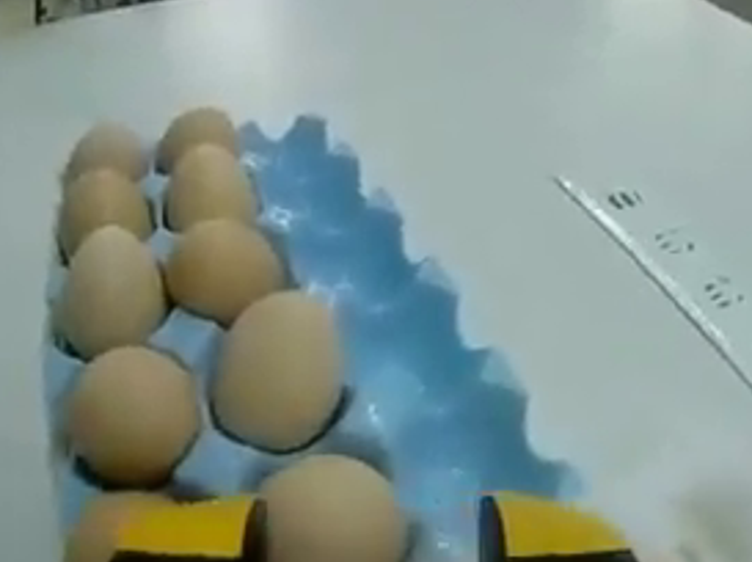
- Is a gripper opening of 0.9 inches too small to fit around the brown egg at (276, 381)? (Y/N)
= Y
- The egg tray at (431, 409) is fixed. To meet it, should the tan egg at (340, 533) go farther from the camera or closer to the camera? Reply with one of those two words.
= farther
- Horizontally in the photo, is the path from the egg tray at (431, 409) to the brown egg at (276, 381) to the right or to the left?
= left
- Tell me if the brown egg at (276, 381) is up or down from the tan egg at (340, 533) in this photo.
= up
- vertically in the picture, does the egg tray at (431, 409) go down or up to reach the tan egg at (340, 533)?
= down
